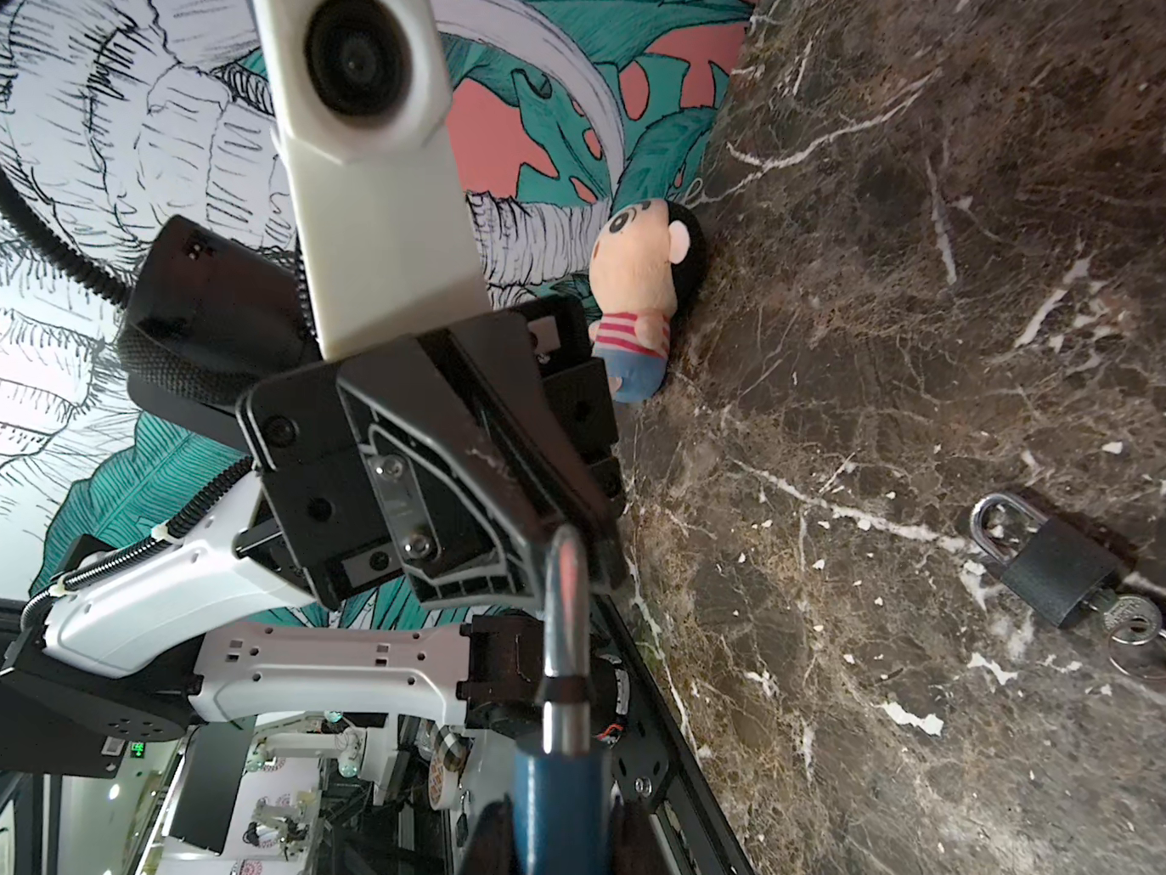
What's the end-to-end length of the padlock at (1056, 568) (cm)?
6.0 cm
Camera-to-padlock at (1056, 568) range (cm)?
22.1 cm
